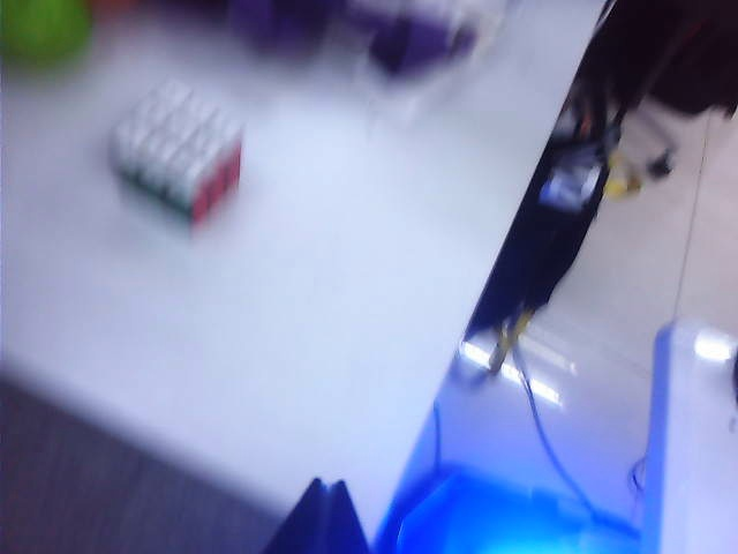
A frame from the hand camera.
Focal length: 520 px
Give the depth of the cube at (x=175, y=147) relative to the camera.
[A] 51.6 cm [B] 32.8 cm
=> B
By how much, and which way, is the cube at (x=175, y=147) off to the side of the gripper?
[A] right 12.0 cm [B] left 12.0 cm
=> B
